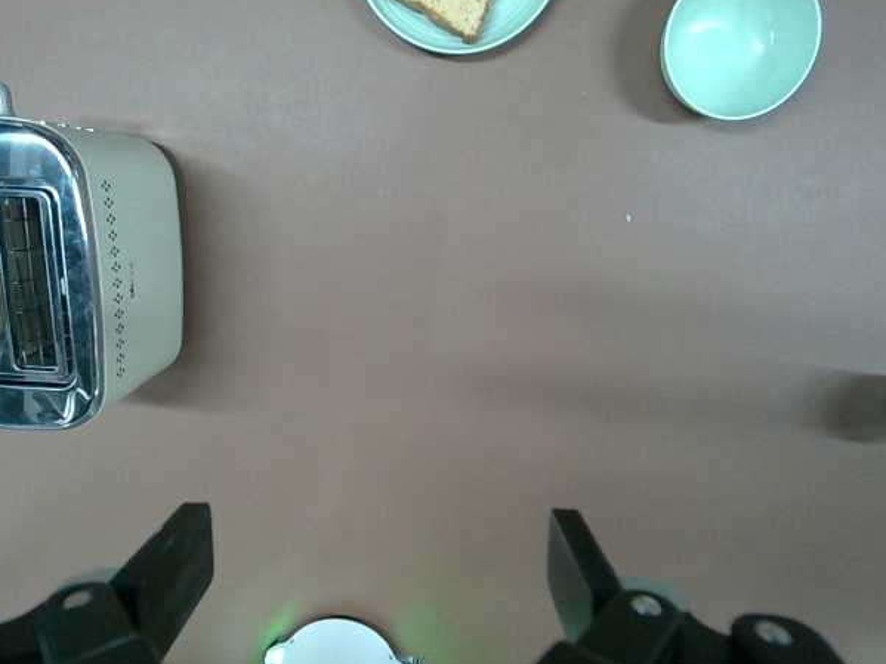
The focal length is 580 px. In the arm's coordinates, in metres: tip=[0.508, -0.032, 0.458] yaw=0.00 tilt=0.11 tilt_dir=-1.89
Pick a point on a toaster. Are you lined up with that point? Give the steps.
Toaster: pixel (73, 206)
Spot straight below the gripper: (423, 296)
Gap right in the picture ≈ -0.261 m
Gap up in the picture ≈ 0.099 m
Picture right, in the arm's axes = (cos(yaw), sin(yaw)) = (cos(0.00), sin(0.00)) = (1.000, 0.000)
Picture up, in the arm's axes = (-sin(yaw), cos(yaw)) = (0.000, 1.000)
Move = gap right * picture right + gap up * picture up = -0.261 * (1.000, 0.000) + 0.099 * (0.000, 1.000) = (-0.261, 0.099) m
Goal = tip + move = (0.508, -0.032) + (-0.261, 0.099) = (0.247, 0.067) m
Length of the move = sqrt((-0.261)^2 + 0.099^2) = 0.279 m
Lined up (within 0.02 m)? 0.279 >= 0.02, so no
